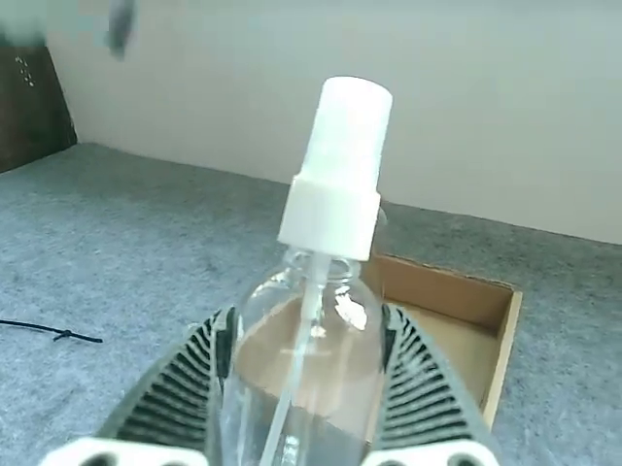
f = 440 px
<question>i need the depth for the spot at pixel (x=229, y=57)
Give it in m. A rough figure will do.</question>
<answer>0.52 metres.</answer>
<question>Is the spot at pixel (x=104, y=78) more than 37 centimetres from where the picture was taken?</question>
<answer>Yes.</answer>
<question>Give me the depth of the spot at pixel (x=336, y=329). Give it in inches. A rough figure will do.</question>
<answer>4 inches.</answer>
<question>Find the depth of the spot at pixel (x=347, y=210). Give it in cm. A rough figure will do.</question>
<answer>11 centimetres.</answer>
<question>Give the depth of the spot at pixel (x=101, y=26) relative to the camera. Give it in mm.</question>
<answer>583 millimetres.</answer>
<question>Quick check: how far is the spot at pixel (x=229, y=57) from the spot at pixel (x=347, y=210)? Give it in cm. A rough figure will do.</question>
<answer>47 centimetres.</answer>
